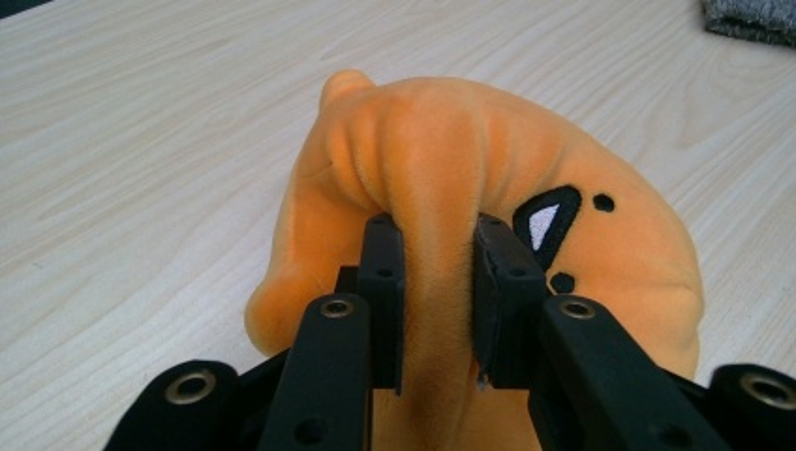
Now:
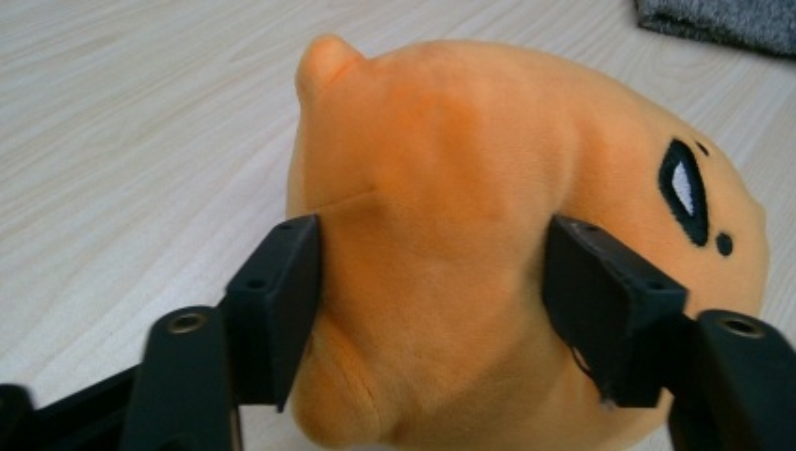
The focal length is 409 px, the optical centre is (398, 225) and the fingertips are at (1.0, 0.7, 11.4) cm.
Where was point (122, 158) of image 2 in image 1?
[234, 136]
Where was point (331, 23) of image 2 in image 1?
[408, 28]
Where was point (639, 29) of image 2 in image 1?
[706, 32]
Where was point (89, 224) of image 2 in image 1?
[207, 187]
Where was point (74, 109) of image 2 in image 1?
[197, 97]
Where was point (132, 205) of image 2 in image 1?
[241, 174]
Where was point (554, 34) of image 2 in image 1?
[619, 38]
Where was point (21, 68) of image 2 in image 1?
[158, 65]
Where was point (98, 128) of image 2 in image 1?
[215, 112]
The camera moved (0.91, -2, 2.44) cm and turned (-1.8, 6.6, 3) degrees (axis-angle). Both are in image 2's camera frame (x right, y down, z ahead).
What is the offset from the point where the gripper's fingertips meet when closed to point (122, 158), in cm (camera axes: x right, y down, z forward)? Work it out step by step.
Match in image 1: (234, 136)
Lens distortion: small
Corrected for the turn = (234, 136) rotated by (1.8, -6.6, -3) degrees = (170, 128)
Disparity in x = 170 − 122 = 48 px
Pixels from centre = 170 − 398 = -228 px
Depth = (focal length × move right − pixels from centre × move ahead) / disparity = (409 × 0.91 − (-228) × 2.44) / 48 = (372.19 − (-556.32)) / 48 = 928.51 / 48 = 19.3 cm
Right of the camera = (x − centre x) × depth / focal length = (122 − 398) × 19.3 / 409 = -13.0 cm
Down from the camera = (y − centre y) × depth / focal length = (158 − 225) × 19.3 / 409 = -3.2 cm
Offset = (right, down, depth) − fingertips = (-13.0, -3.2, 19.3) − (1.0, 0.7, 11.4) = (-14.0, -3.9, 7.9) cm
If I closed now, would that point be between the fingertips? no
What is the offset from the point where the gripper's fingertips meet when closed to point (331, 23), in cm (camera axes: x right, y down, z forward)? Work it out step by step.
Match in image 1: (408, 28)
Lens distortion: small
Corrected for the turn = (408, 28) rotated by (1.8, -6.6, -3) degrees = (350, 12)
Disparity in x = 350 − 331 = 19 px
Pixels from centre = 350 − 398 = -48 px
Depth = (focal length × move right − pixels from centre × move ahead) / disparity = (409 × 0.91 − (-48) × 2.44) / 19 = (372.19 − (-117.12)) / 19 = 489.31 / 19 = 25.8 cm
Right of the camera = (x − centre x) × depth / focal length = (331 − 398) × 25.8 / 409 = -4.2 cm
Down from the camera = (y − centre y) × depth / focal length = (23 − 225) × 25.8 / 409 = -12.7 cm
Offset = (right, down, depth) − fingertips = (-4.2, -12.7, 25.8) − (1.0, 0.7, 11.4) = (-5.2, -13.4, 14.4) cm
If I closed now, would that point be between the fingertips? no
